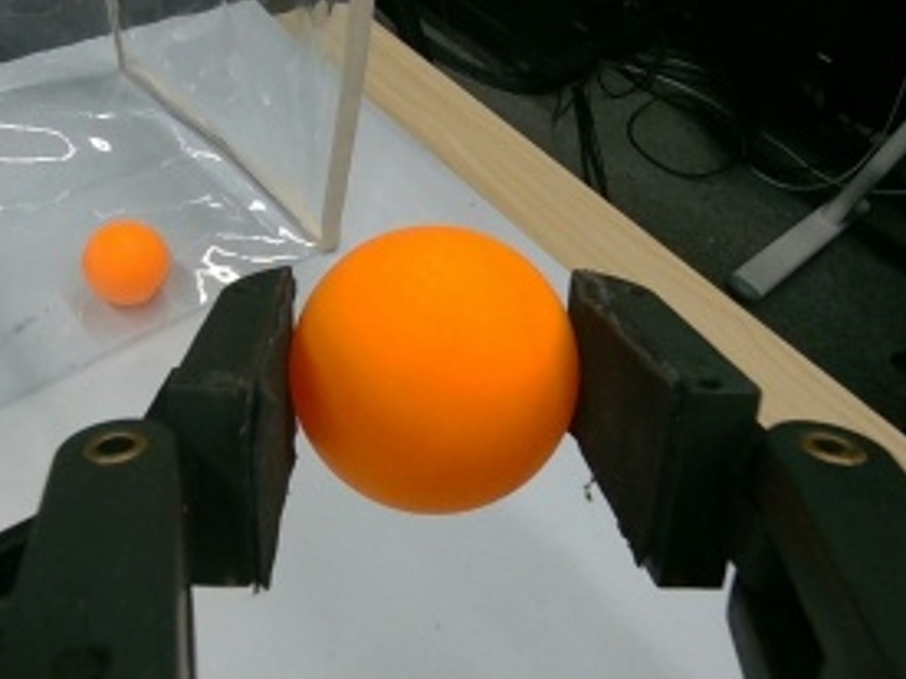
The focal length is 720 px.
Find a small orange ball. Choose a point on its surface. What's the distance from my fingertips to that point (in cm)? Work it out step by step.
Where the fingertips would meet: pixel (429, 325), depth ~ 11.2 cm
Small orange ball: pixel (126, 250), depth ~ 32.9 cm
Forward = object depth - fingertip depth = 32.9 - 11.2 = 21.7 cm
Right of the fingertips ~ -12.2 cm
Down from the fingertips ~ -2.2 cm
Total distance = sqrt(forward**2 + right**2 + down**2) = sqrt(21.7**2 + (-12.2)**2 + (-2.2)**2) = 25.0 cm
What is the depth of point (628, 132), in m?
1.608
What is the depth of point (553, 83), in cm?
164.0
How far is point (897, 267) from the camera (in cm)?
145.2
